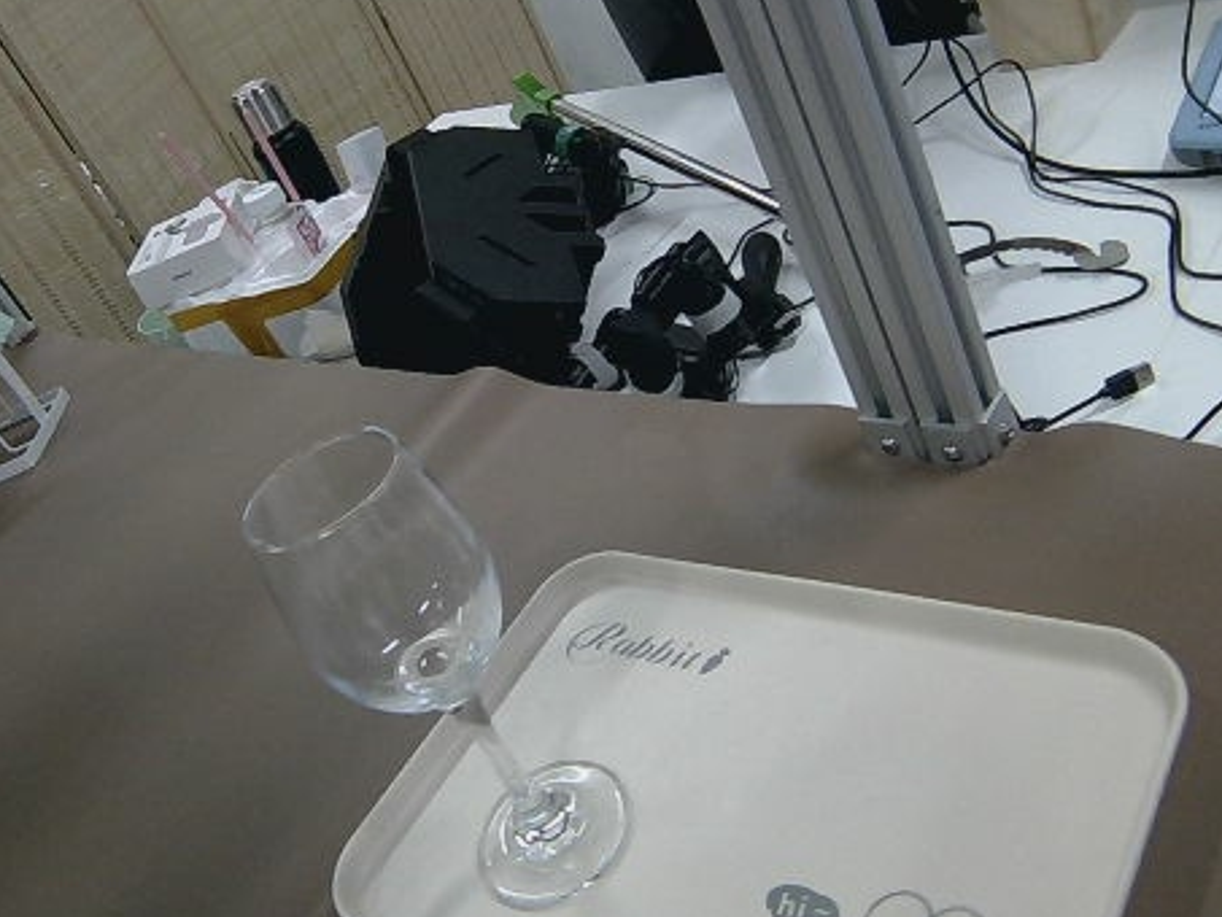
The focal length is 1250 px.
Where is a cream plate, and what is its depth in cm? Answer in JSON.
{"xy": [891, 772], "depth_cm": 47.7}
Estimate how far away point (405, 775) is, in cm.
58.0
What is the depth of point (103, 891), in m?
0.63
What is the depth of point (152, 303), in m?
1.30
